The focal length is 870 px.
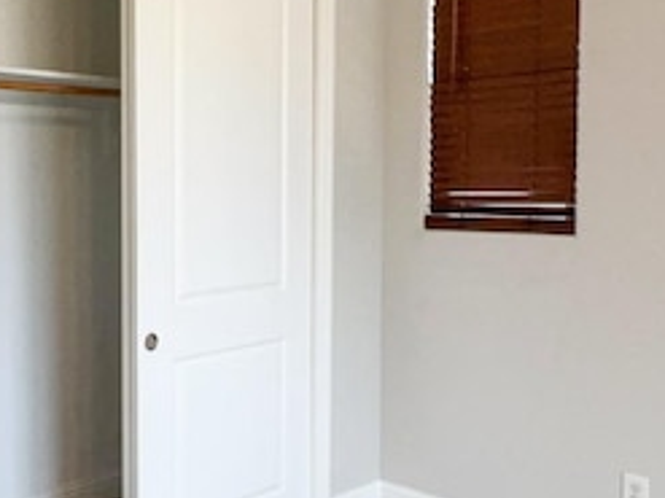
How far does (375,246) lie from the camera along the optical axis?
3.56 metres

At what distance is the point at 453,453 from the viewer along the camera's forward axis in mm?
3487

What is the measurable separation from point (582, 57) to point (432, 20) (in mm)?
590

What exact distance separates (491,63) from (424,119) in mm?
317

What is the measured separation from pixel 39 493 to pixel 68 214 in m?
1.11

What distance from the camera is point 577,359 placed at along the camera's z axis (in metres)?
3.19

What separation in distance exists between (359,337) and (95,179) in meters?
1.22

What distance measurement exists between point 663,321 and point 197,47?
1.69m

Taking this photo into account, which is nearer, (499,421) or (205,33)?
(205,33)

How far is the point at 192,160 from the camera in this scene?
9.06 feet

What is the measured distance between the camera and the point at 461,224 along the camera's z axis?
3.39m

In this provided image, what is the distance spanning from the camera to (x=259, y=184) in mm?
3021

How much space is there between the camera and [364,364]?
3572 mm

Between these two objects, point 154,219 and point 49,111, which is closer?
point 154,219

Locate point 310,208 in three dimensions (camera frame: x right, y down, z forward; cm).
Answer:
(-9, -15, 323)

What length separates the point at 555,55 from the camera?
315 cm

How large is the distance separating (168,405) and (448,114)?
59.7 inches

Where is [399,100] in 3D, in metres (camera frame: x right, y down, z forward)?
(0.24, -0.57, 3.50)

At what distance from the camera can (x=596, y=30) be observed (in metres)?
3.06

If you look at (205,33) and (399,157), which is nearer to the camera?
(205,33)

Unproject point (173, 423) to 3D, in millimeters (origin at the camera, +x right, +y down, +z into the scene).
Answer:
(-512, 562, 2764)
